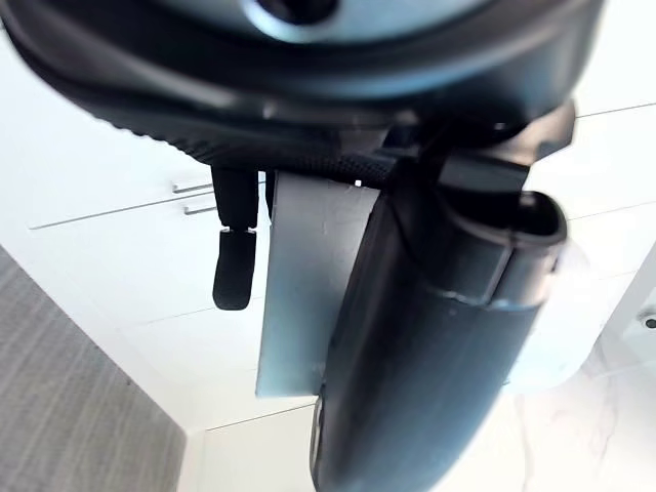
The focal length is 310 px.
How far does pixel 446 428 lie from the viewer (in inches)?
2.53

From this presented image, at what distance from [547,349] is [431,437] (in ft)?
0.185

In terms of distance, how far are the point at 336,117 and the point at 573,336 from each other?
0.099 m

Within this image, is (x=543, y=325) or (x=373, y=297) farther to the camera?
(x=543, y=325)

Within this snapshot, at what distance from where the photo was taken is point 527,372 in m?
0.097

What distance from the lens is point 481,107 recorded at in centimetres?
5.0

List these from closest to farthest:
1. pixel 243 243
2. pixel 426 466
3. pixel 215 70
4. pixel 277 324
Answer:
1. pixel 215 70
2. pixel 426 466
3. pixel 277 324
4. pixel 243 243

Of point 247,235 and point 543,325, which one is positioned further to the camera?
point 247,235

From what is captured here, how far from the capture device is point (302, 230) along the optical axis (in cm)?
8.8

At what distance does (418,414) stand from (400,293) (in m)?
0.027

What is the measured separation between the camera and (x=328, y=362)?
8.1cm

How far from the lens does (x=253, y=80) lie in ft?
0.152

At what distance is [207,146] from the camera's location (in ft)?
0.213

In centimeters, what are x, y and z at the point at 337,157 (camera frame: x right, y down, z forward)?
(-0.1, -2.1, 6.5)

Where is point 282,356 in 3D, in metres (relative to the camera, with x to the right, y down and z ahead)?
(-0.017, 0.029, 0.092)

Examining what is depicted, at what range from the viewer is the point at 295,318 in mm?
89

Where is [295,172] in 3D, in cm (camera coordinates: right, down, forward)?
(-1.3, -2.4, 8.7)

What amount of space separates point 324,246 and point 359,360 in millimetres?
35

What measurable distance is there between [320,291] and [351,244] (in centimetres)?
1.6

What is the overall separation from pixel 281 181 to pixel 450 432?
0.243ft

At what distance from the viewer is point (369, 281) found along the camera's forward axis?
6.3 centimetres

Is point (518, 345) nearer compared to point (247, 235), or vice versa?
point (518, 345)

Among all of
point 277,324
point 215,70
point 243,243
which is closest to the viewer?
point 215,70
